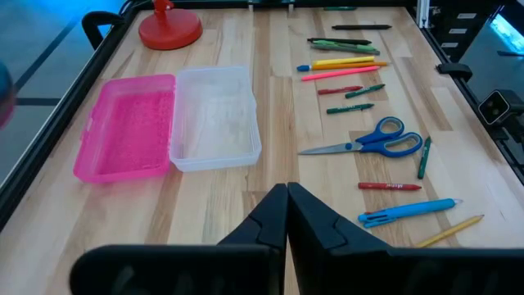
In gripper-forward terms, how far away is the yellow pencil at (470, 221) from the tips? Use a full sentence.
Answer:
The approach depth from the fingertips to the yellow pencil at (470, 221) is about 7.7 inches.
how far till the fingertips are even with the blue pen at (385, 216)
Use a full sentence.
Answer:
The blue pen at (385, 216) lies ahead of the gripper tips, along the gripper axis, by 7.8 inches.
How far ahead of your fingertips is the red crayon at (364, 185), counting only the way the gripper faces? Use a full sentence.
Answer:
The forward distance from the fingertips along the tool axis to the red crayon at (364, 185) is 9.5 inches.
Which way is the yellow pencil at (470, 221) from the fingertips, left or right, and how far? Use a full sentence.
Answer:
Measured sideways from the fingers, the position of the yellow pencil at (470, 221) is 10.3 inches right.
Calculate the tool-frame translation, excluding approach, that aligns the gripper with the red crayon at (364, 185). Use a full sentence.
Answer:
To center the red crayon at (364, 185) on the tool axis, the gripper moves 5.2 inches right and 4.8 inches down.
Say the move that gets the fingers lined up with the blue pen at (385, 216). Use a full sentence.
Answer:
The planar move that aligns the end effector with the blue pen at (385, 216) is 5.8 inches right and 5.7 inches down.
